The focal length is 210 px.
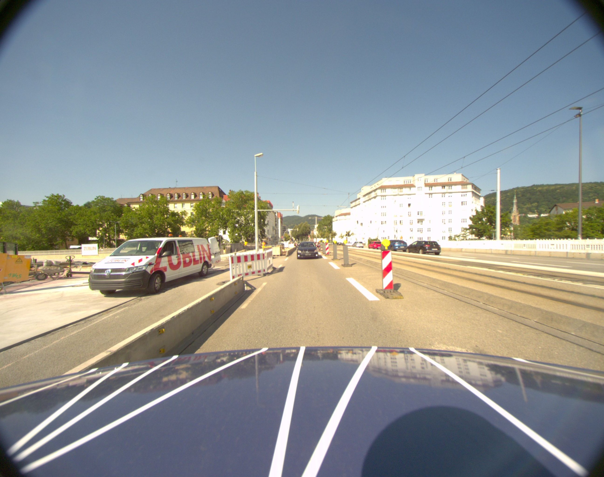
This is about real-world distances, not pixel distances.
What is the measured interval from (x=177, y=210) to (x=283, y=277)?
83.1 meters

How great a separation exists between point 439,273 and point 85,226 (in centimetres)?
8334

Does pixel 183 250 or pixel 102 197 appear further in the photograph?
pixel 102 197

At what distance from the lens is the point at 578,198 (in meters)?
17.6

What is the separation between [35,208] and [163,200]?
47.9m

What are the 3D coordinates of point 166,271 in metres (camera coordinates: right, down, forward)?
(-5.05, 1.12, 7.81)

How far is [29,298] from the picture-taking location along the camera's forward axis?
24.9 ft

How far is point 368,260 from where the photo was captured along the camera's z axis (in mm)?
13929

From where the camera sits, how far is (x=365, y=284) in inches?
300

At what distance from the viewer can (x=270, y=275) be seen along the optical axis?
1031 cm

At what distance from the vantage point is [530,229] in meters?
50.4

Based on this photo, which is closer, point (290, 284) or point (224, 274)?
point (290, 284)

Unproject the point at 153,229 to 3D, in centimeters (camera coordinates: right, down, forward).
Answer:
(-4050, -304, 5734)

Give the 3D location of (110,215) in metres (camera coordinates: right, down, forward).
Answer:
(-55.18, -7.30, 60.73)

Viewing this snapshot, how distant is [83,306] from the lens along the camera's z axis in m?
6.39

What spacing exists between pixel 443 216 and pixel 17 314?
276 ft

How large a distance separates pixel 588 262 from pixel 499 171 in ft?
49.7

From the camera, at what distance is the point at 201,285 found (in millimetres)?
8421

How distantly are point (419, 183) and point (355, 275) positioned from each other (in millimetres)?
74631

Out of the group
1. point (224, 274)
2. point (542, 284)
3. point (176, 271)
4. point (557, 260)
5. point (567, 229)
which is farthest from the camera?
point (567, 229)

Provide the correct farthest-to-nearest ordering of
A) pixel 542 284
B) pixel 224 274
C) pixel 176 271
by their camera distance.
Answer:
pixel 224 274 → pixel 176 271 → pixel 542 284

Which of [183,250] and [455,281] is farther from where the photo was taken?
[183,250]

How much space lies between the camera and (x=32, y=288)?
9.25 meters
